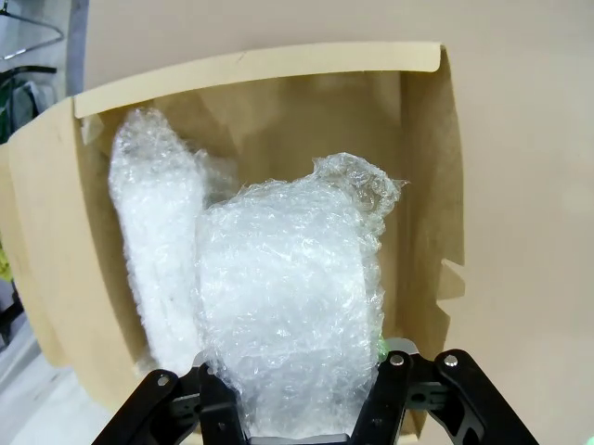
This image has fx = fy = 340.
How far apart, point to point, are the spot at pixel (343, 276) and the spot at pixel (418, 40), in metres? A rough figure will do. 0.19
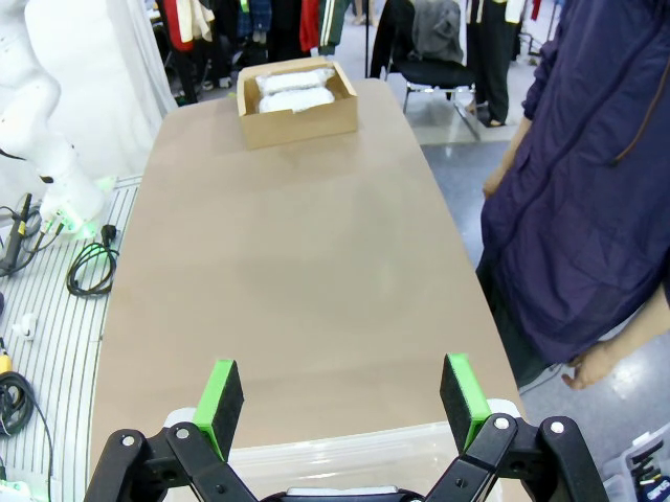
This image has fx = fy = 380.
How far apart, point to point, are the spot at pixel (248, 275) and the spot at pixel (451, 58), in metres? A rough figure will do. 2.17
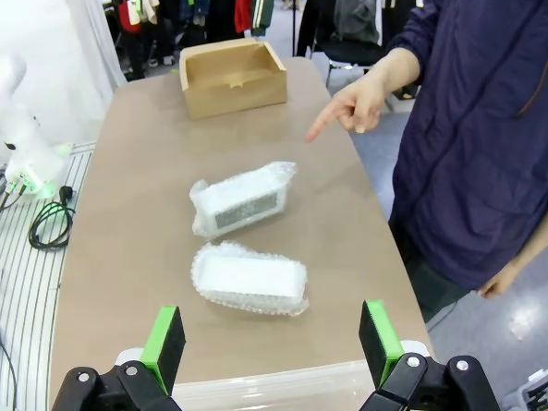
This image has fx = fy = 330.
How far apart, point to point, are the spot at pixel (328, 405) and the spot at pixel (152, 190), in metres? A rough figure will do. 0.50
